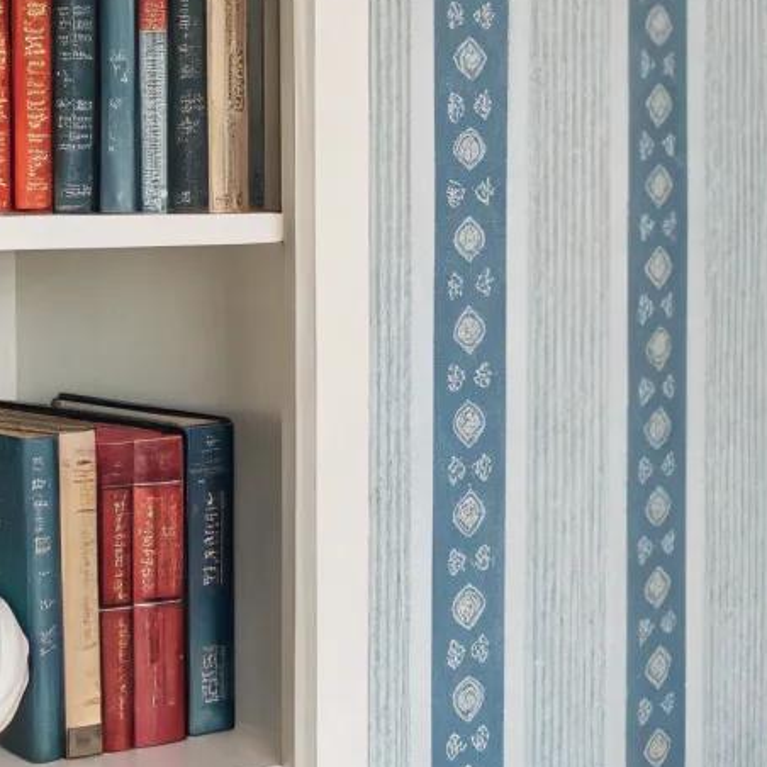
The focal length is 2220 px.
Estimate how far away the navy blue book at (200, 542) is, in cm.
166.5
